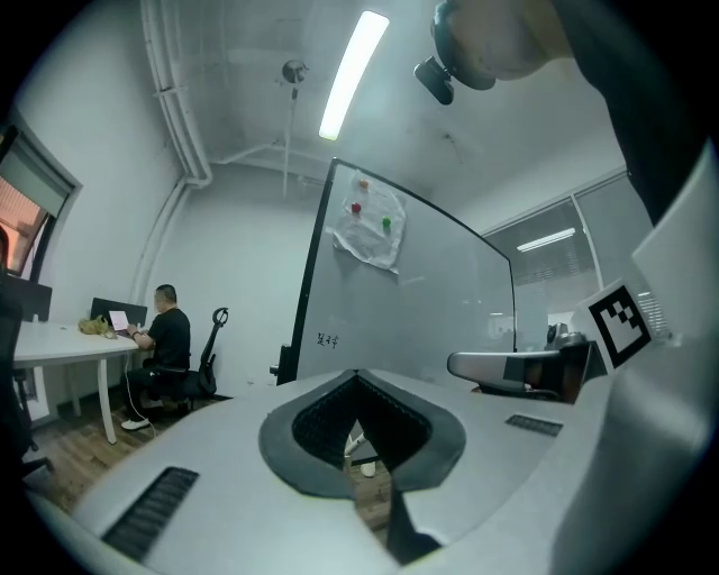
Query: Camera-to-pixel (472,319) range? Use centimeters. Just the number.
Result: 60.2
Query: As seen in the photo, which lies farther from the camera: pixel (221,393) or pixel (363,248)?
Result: pixel (221,393)
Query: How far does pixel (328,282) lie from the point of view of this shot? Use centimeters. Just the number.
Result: 39.2
